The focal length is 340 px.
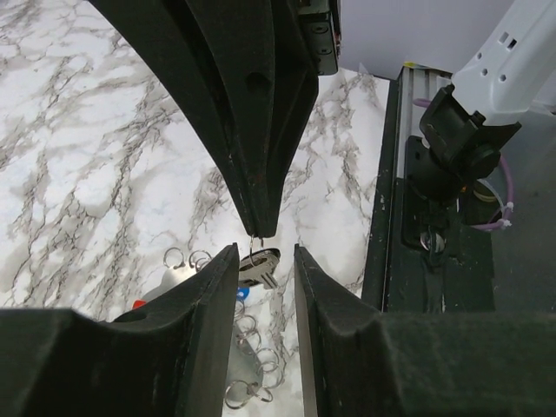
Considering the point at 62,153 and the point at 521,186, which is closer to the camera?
the point at 62,153

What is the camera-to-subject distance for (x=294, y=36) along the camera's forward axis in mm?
120

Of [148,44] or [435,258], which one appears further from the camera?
[435,258]

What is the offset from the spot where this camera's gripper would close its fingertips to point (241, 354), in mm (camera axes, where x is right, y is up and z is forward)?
(-30, -114, 168)

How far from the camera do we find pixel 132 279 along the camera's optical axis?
34.8cm

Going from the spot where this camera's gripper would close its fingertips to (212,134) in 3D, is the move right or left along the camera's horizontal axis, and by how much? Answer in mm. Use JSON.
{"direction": "left", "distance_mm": 19}

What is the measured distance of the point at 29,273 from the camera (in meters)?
0.338

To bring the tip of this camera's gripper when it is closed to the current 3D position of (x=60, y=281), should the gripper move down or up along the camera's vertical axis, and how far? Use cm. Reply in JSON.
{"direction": "down", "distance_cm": 5.1}

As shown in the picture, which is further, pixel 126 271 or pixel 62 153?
pixel 62 153

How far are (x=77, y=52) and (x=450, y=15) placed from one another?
2.031ft

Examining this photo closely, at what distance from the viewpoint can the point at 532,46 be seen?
27.5 cm

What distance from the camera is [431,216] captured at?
0.434 m

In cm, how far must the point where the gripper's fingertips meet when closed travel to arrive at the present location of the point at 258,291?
21.8

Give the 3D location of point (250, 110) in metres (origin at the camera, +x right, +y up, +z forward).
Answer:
(-0.010, 0.035, 0.116)

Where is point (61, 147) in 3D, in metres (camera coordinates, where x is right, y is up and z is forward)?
(-0.282, 0.084, 0.434)

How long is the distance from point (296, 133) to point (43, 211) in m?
0.351

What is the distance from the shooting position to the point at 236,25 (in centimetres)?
8.9

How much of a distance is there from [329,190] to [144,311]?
15.12 inches

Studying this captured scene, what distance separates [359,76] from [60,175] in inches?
19.57

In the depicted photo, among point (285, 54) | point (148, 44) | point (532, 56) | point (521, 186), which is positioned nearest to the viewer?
point (148, 44)

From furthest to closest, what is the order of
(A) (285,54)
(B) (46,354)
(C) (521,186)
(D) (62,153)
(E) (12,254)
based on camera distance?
(C) (521,186), (D) (62,153), (E) (12,254), (A) (285,54), (B) (46,354)

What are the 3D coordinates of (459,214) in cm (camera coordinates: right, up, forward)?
(23.6, -0.2, 44.7)

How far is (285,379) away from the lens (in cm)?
31.2

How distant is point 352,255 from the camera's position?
0.395 meters

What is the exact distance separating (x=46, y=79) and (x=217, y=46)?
21.59 inches

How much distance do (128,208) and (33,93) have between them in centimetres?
26.1

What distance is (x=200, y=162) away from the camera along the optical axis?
447 millimetres
